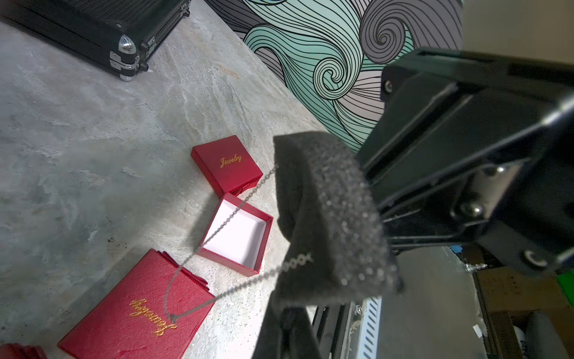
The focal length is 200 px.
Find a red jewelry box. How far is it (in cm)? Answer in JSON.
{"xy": [226, 163], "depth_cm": 32.4}
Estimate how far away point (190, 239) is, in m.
0.262
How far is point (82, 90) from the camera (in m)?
0.273
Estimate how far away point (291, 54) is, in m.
0.598
